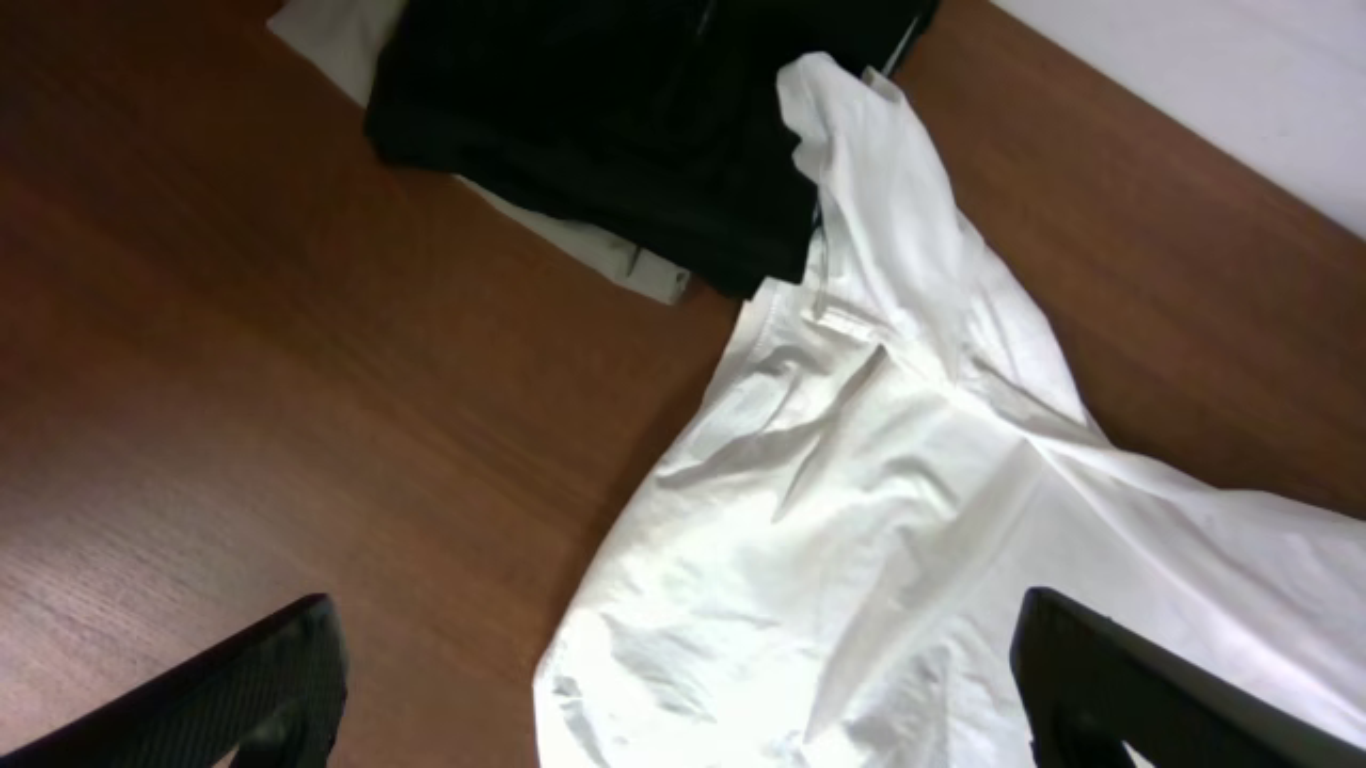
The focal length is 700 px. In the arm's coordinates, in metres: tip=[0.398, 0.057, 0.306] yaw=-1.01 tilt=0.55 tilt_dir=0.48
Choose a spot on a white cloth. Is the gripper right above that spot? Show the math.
White cloth: pixel (888, 483)
Spot straight below the gripper: (653, 492)
Offset right in the image ≈ 0.140 m
Offset up in the image ≈ 0.007 m
Image right, in the arm's axes = (cos(yaw), sin(yaw)) = (cos(-1.01), sin(-1.01)) = (0.532, -0.847)
Image up, in the arm's axes = (-sin(yaw), cos(yaw)) = (0.847, 0.532)
Move = offset right · image right + offset up · image up = 0.140 · (0.532, -0.847) + 0.007 · (0.847, 0.532) = (0.080, -0.115) m
Goal = tip + move = (0.398, 0.057) + (0.080, -0.115) = (0.478, -0.058) m
Length of the move = √(0.080² + (-0.115)²) = 0.140 m
Lined up (within 0.02 m)? 0.140 ≥ 0.02, so no
